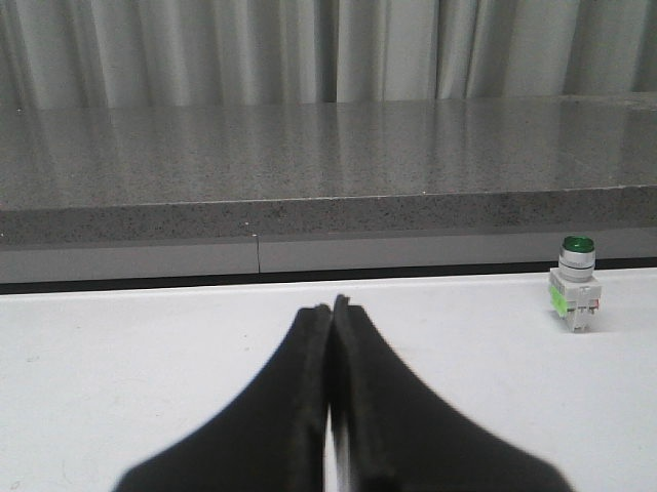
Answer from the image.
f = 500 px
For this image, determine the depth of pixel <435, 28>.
39.9 in
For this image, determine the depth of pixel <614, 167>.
22.2 in
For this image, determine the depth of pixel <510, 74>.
43.8 in
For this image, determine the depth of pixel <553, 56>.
42.5 in
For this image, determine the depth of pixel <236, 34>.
40.0 in
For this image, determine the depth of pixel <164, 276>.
21.6 in
